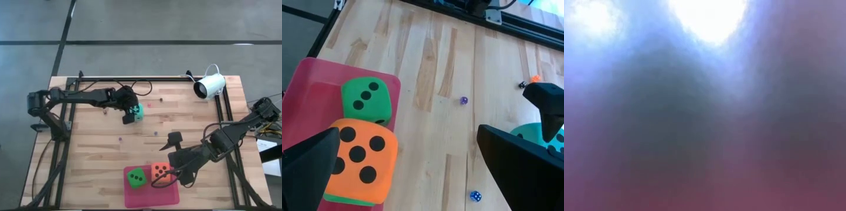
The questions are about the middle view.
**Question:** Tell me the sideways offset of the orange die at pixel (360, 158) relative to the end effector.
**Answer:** left 4.6 centimetres

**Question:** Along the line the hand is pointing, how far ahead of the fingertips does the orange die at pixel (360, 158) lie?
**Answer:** around 6.7 centimetres

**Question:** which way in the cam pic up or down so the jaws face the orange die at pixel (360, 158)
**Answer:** down

